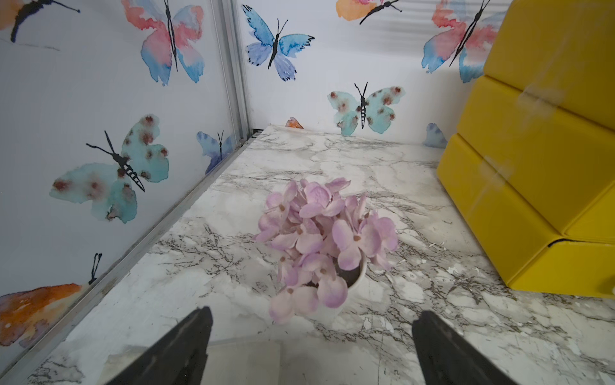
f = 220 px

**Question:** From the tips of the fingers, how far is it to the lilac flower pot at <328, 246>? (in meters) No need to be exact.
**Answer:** 0.04

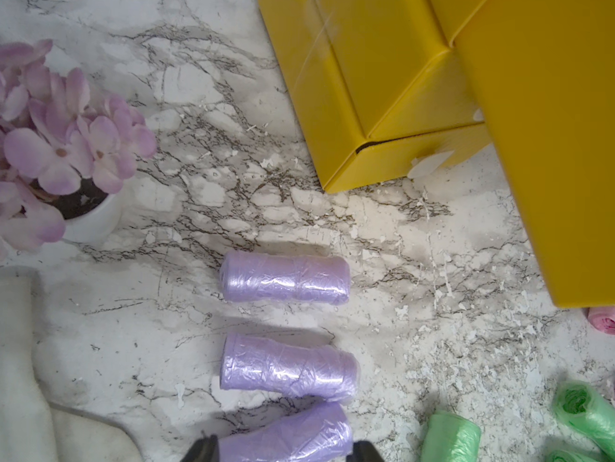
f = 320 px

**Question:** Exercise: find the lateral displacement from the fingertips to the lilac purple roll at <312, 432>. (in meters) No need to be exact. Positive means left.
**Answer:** -0.02

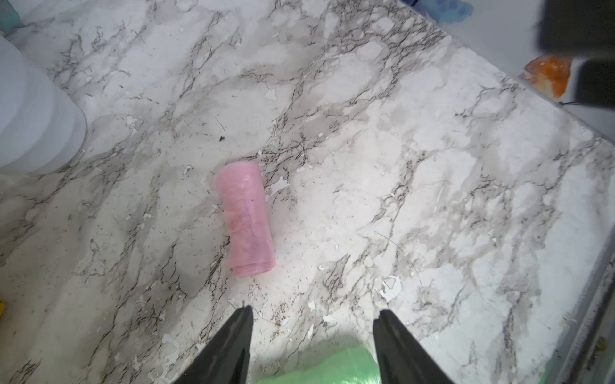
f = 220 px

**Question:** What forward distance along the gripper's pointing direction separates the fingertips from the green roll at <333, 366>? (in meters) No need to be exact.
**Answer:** 0.04

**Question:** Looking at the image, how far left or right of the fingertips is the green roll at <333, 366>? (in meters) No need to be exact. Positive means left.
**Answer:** -0.02

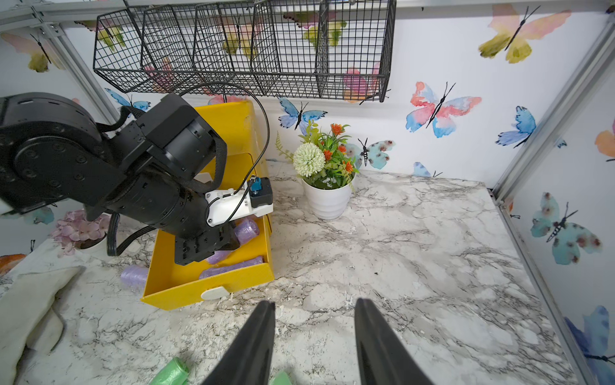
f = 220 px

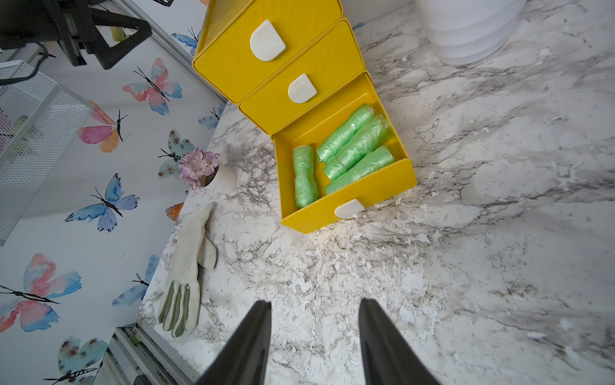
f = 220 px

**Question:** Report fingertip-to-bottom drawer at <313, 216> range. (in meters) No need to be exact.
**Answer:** 0.21

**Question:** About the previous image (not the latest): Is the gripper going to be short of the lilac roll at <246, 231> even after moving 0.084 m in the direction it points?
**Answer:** yep

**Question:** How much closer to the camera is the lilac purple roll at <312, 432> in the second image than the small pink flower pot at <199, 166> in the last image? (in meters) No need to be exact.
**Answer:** 0.23

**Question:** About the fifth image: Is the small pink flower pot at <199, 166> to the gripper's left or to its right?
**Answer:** left

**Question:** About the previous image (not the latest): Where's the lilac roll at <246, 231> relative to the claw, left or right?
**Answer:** left

